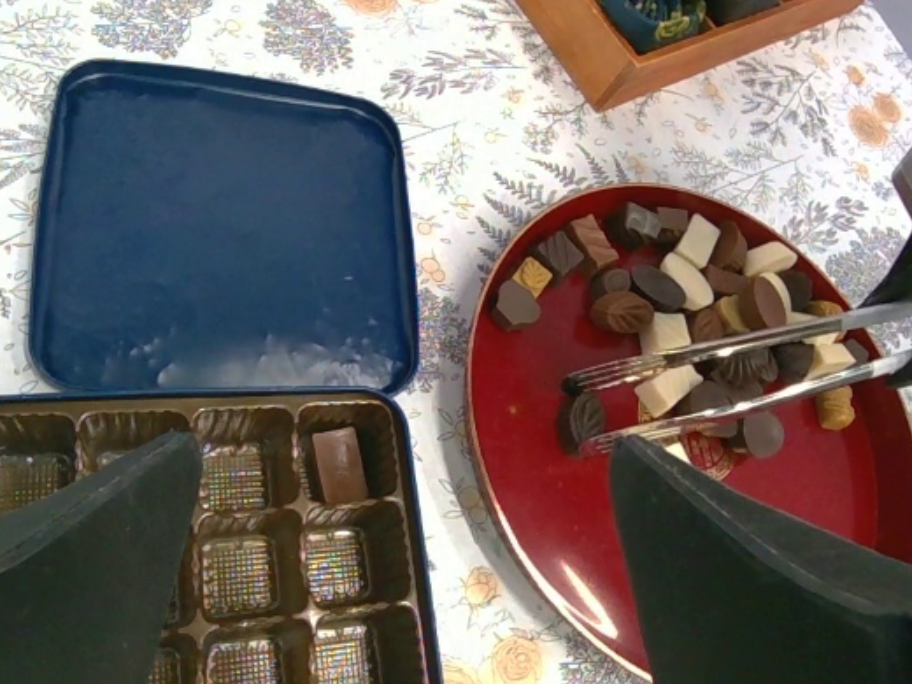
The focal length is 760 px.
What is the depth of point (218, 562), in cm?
33.3
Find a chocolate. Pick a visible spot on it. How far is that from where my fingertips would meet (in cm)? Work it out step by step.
Where the fingertips would meet: pixel (404, 447), depth ≈ 14.9 cm
Chocolate: pixel (621, 313), depth ≈ 43.1 cm
Ahead = object depth − fingertip depth = 43.1 − 14.9 = 28.2 cm
Right of the fingertips ≈ 12.0 cm
Down from the fingertips ≈ -4.1 cm
Straight-line distance = √(ahead² + right² + down²) = √(28.2² + 12.0² + (-4.1)²) = 30.9 cm
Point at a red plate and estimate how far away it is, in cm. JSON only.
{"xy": [842, 479], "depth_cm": 46.6}
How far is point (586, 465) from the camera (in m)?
0.41
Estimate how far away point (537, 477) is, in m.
0.40
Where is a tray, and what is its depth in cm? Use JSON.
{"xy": [295, 681], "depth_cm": 31.2}
